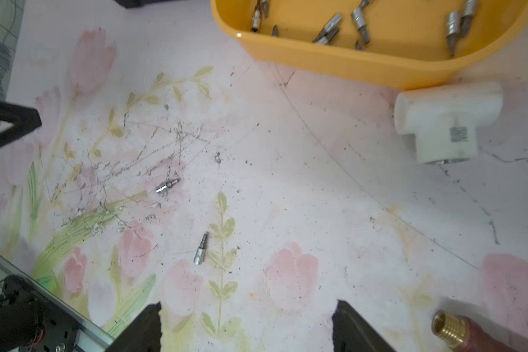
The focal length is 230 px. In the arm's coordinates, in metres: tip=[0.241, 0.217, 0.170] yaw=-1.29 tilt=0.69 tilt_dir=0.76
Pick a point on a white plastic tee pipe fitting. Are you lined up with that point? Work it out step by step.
White plastic tee pipe fitting: pixel (443, 113)
Where the gripper would land if lowered straight down: (298, 256)
Error right in the image ≈ 0.117 m
Error up in the image ≈ 0.112 m
Image right, in the arm's axes = (cos(yaw), sin(yaw)) = (cos(-1.29), sin(-1.29)) = (0.277, -0.961)
Image up, in the arm's axes = (-sin(yaw), cos(yaw)) = (0.961, 0.277)
Move = error right × image right + error up × image up = 0.117 × (0.277, -0.961) + 0.112 × (0.961, 0.277) = (0.140, -0.081) m
Target = tip + move = (0.241, 0.217) + (0.140, -0.081) = (0.381, 0.136) m
Length of the move = √(0.140² + (-0.081)²) = 0.162 m
Lined up (within 0.02 m)? 0.162 ≥ 0.02, so no
